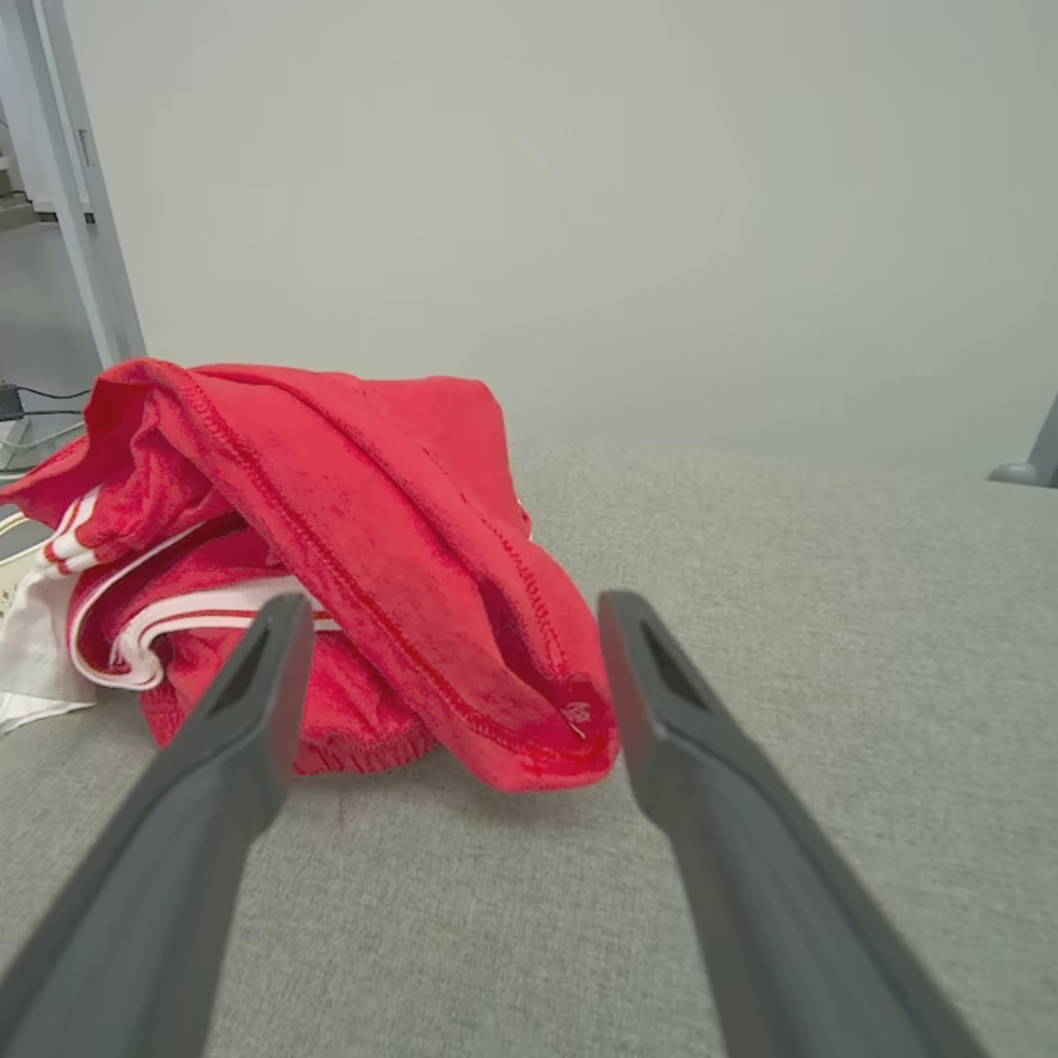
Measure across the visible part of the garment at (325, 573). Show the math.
Actual span: about 16.8 cm
Endpoints: (42, 556), (576, 589)
Span in pixels = sqrt((576 - 42)^2 + (589 - 556)^2) = 535 px
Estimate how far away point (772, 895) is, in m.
0.063
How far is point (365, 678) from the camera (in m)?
0.209
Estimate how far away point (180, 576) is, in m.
0.234
